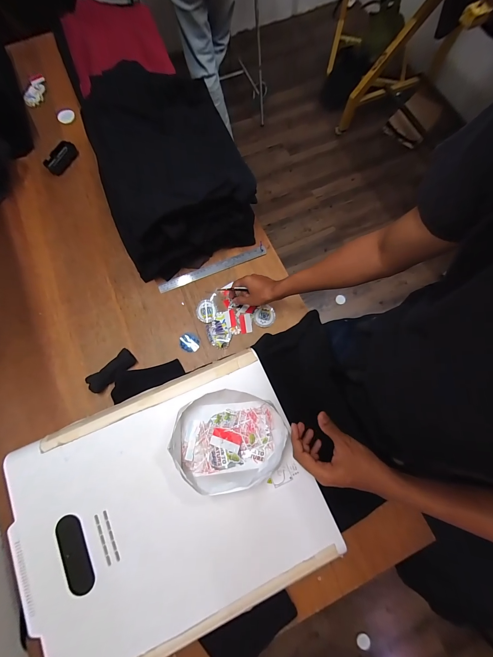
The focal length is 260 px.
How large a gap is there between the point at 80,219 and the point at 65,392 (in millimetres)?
521

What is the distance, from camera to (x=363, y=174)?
1.830 metres

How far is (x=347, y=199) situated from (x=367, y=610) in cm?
227.8

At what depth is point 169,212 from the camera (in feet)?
1.904

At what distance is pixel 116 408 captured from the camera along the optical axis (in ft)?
1.619

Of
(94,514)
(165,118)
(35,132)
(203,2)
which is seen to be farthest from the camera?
(203,2)

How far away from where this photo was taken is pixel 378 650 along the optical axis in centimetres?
108.5

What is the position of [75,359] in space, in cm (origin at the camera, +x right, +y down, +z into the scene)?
(-45.4, 8.6, 68.7)

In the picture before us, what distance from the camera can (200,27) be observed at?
4.249 feet

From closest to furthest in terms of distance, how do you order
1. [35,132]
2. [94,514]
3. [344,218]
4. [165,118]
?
[94,514]
[165,118]
[35,132]
[344,218]

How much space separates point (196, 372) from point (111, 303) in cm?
37.2

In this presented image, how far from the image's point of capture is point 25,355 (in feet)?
2.202

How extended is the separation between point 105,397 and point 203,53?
68.40 inches

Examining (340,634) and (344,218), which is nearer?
(340,634)

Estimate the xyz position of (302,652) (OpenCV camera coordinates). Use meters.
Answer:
(0.262, 1.496, 1.104)

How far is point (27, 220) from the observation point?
0.816m

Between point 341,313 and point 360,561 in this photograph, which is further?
point 341,313

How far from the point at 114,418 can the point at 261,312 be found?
43.6 centimetres

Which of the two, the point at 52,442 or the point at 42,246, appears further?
the point at 42,246

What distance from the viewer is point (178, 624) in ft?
1.279

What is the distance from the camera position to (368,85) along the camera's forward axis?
1725 mm

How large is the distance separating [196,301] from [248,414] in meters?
0.374

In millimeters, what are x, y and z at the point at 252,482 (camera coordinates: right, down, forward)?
(11, 254, 408)
